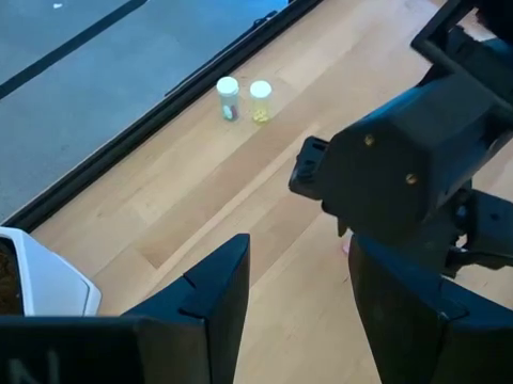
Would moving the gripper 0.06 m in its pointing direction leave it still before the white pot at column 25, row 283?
yep

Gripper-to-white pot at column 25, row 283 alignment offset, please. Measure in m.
0.195 m to the left / 0.097 m down

